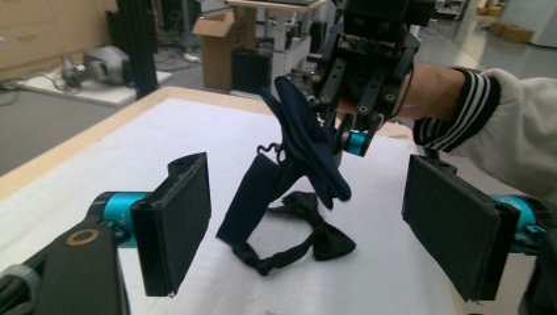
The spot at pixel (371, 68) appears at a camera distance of 0.225 m.
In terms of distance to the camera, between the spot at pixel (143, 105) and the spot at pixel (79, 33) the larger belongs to the spot at pixel (79, 33).
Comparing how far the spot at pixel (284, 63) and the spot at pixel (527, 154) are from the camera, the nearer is the spot at pixel (527, 154).
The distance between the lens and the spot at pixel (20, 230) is 0.301 m.
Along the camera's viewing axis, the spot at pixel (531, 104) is 0.274 m out.
